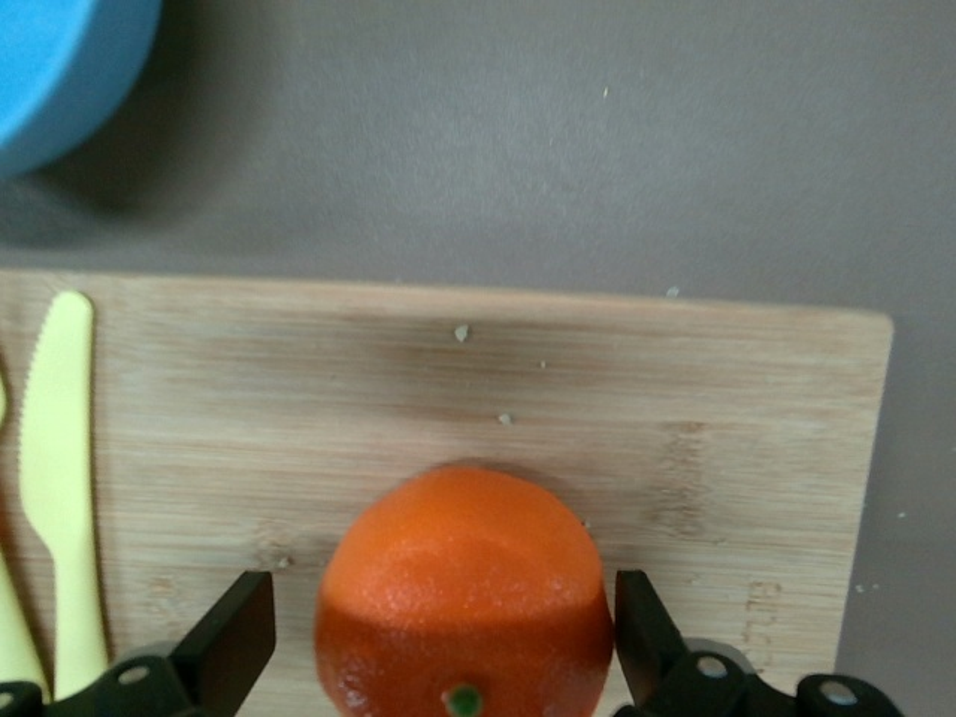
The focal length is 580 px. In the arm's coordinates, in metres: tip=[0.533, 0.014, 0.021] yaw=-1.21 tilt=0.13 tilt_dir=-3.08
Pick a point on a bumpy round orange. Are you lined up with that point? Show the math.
Bumpy round orange: pixel (463, 605)
Going straight down, the gripper lands at: (446, 583)
Error right in the image: about 0.007 m
Error up in the image: about 0.020 m (measured parallel to the ground, though from here the point appears below the landing spot)
Image right, in the arm's axes = (cos(yaw), sin(yaw)) = (cos(-1.21), sin(-1.21)) = (0.353, -0.936)
Image up, in the arm's axes = (-sin(yaw), cos(yaw)) = (0.936, 0.353)
Move = error right * image right + error up * image up = 0.007 * (0.353, -0.936) + 0.020 * (0.936, 0.353) = (0.021, 0.001) m
New position = tip + move = (0.533, 0.014) + (0.021, 0.001) = (0.554, 0.015) m
Distance to move = sqrt(0.021^2 + 0.001^2) = 0.021 m
Lined up (within 0.02 m)? 0.021 >= 0.02, so no
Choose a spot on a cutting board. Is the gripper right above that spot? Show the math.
Cutting board: pixel (702, 432)
Going straight down, the gripper lands at: (446, 583)
Error right in the image: about 0.075 m
Error up in the image: about 0.038 m
Image right, in the arm's axes = (cos(yaw), sin(yaw)) = (cos(-1.21), sin(-1.21)) = (0.353, -0.936)
Image up, in the arm's axes = (-sin(yaw), cos(yaw)) = (0.936, 0.353)
Move = error right * image right + error up * image up = 0.075 * (0.353, -0.936) + 0.038 * (0.936, 0.353) = (0.062, -0.057) m
New position = tip + move = (0.533, 0.014) + (0.062, -0.057) = (0.595, -0.043) m
Distance to move = sqrt(0.062^2 + (-0.057)^2) = 0.084 m
Lined up (within 0.02 m)? 0.084 >= 0.02, so no
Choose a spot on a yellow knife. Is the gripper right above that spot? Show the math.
Yellow knife: pixel (54, 421)
Going straight down, the gripper lands at: (446, 583)
Error right in the image: about -0.118 m
Error up in the image: about 0.045 m
Image right, in the arm's axes = (cos(yaw), sin(yaw)) = (cos(-1.21), sin(-1.21)) = (0.353, -0.936)
Image up, in the arm's axes = (-sin(yaw), cos(yaw)) = (0.936, 0.353)
Move = error right * image right + error up * image up = -0.118 * (0.353, -0.936) + 0.045 * (0.936, 0.353) = (0.000, 0.126) m
New position = tip + move = (0.533, 0.014) + (0.000, 0.126) = (0.533, 0.140) m
Distance to move = sqrt(0.000^2 + 0.126^2) = 0.126 m
Lined up (within 0.02 m)? 0.126 >= 0.02, so no
